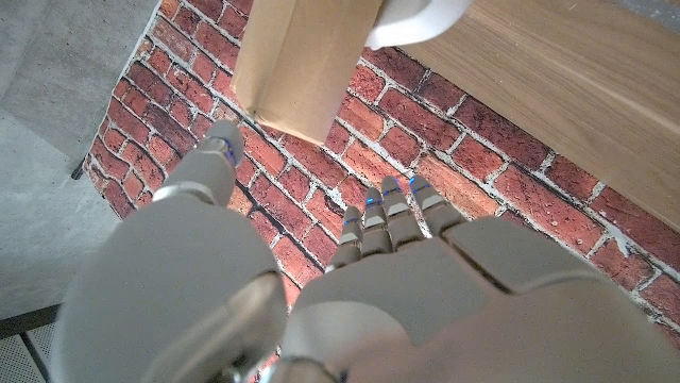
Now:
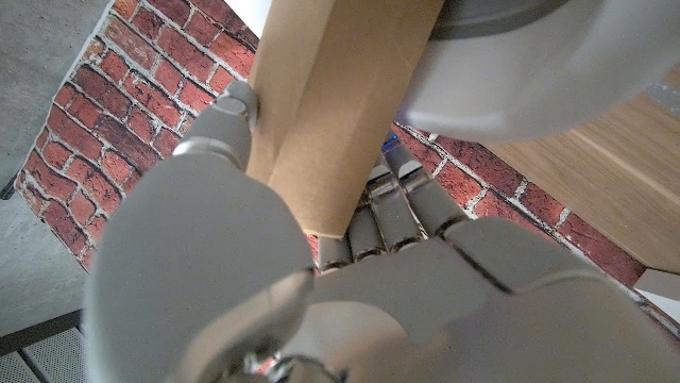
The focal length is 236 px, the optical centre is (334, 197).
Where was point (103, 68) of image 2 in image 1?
[151, 63]
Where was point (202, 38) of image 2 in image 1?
[233, 30]
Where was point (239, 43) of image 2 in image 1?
hidden
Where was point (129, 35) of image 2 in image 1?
[172, 33]
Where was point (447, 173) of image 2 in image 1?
[466, 148]
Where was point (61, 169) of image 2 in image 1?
[117, 152]
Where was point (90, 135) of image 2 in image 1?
[140, 122]
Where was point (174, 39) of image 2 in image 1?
[209, 33]
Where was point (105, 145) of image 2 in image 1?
[152, 130]
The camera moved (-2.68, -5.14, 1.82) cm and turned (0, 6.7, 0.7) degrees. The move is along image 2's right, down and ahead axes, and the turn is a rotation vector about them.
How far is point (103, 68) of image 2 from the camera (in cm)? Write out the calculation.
Same point in image 1: (151, 63)
Lens distortion: small, but non-square pixels can throw off triangulation
Estimated depth ≈ 64.2 cm
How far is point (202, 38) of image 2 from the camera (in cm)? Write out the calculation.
Same point in image 1: (233, 30)
Lens distortion: small, but non-square pixels can throw off triangulation
Estimated depth ≈ 60.6 cm
